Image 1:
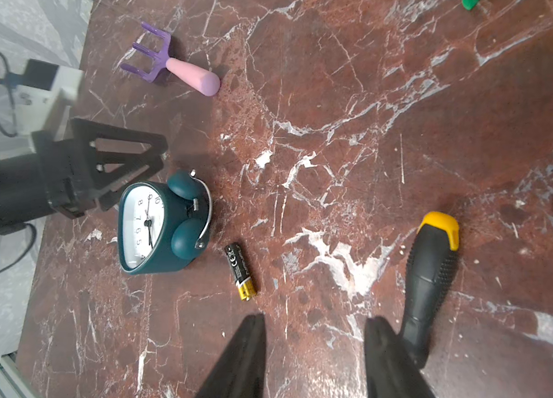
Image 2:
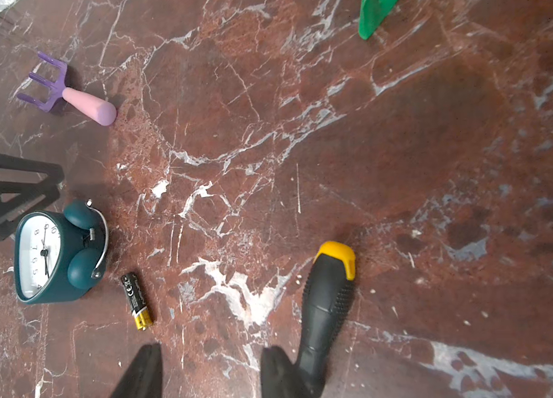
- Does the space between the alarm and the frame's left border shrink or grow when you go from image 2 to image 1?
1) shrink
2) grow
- 2) grow
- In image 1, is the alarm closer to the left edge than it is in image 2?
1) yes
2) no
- 2) no
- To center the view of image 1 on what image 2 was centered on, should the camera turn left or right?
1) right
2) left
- 1) right
